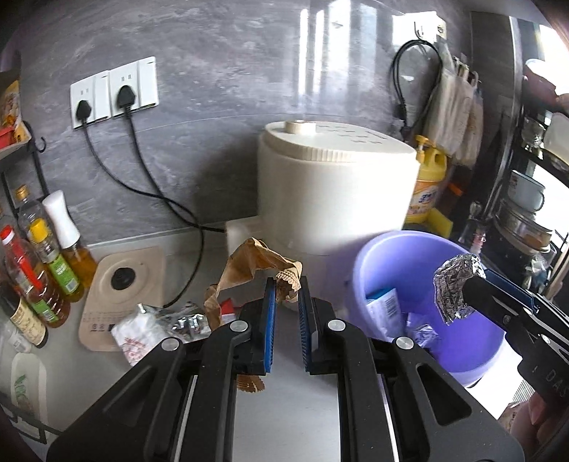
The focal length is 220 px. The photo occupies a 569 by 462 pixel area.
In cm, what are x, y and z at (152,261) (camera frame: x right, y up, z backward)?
(-25.5, -6.0, -37.4)

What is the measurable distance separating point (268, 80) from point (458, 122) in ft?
1.534

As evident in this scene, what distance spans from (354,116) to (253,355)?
1.520 ft

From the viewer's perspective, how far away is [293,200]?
227 mm

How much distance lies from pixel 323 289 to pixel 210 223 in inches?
10.70

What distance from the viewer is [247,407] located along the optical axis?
21.3cm

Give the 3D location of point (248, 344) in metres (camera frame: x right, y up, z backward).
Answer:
(-0.013, -0.041, -0.072)

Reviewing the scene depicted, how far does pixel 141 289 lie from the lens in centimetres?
31.9

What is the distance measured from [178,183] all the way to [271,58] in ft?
0.923

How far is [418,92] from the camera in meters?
0.394

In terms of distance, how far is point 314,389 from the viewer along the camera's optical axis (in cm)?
23.7

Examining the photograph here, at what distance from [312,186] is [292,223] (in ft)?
0.171

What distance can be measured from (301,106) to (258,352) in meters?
0.401

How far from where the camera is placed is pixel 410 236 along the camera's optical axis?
0.801ft

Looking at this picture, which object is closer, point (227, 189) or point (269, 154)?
point (269, 154)

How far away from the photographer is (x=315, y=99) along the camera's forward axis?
36.2 cm

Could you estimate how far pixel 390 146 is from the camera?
233 millimetres

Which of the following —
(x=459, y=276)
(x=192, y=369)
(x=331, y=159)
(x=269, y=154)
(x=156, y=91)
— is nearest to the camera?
(x=192, y=369)

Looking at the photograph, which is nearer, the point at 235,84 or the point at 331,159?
the point at 331,159

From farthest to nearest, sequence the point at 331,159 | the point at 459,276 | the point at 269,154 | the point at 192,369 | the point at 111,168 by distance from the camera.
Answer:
the point at 111,168 → the point at 269,154 → the point at 331,159 → the point at 459,276 → the point at 192,369

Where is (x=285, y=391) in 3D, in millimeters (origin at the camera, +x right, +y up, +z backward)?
(2, -208, -234)

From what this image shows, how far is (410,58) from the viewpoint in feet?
1.109

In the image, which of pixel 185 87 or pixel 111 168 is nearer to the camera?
pixel 185 87
